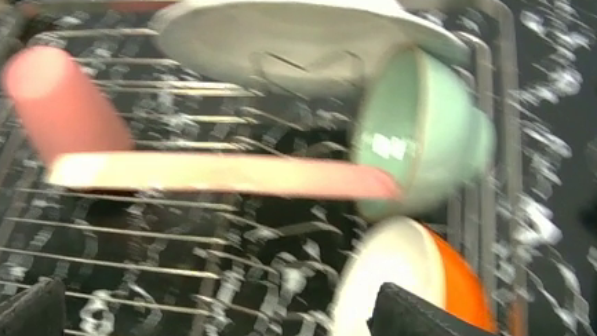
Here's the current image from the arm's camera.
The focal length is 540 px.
Suppose a robot drags the pink tumbler a little to the right. Relative to the image, is that toward the centre or away from the centre?
(a) away from the centre
(b) toward the centre
Answer:
b
Of left or right, which half of the picture lacks the pink tumbler?
(a) left
(b) right
Answer:
b
